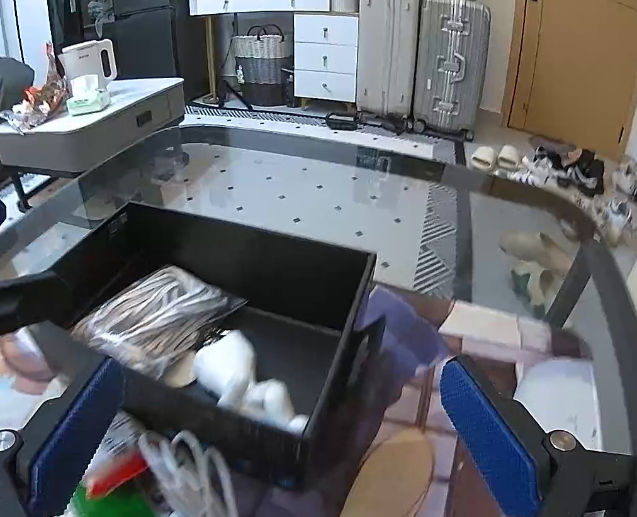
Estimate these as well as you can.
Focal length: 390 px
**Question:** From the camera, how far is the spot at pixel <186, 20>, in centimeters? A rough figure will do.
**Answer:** It's roughly 190cm from the lens.

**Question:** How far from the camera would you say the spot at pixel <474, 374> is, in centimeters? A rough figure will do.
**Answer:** Roughly 10cm.

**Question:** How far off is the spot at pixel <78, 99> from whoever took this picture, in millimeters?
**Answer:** Approximately 958mm.

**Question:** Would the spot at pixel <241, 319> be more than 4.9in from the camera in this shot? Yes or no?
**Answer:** Yes

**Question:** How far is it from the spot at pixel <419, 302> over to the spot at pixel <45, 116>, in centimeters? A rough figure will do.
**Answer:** Just about 130cm.

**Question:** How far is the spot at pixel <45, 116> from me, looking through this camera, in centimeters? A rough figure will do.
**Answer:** 98cm.

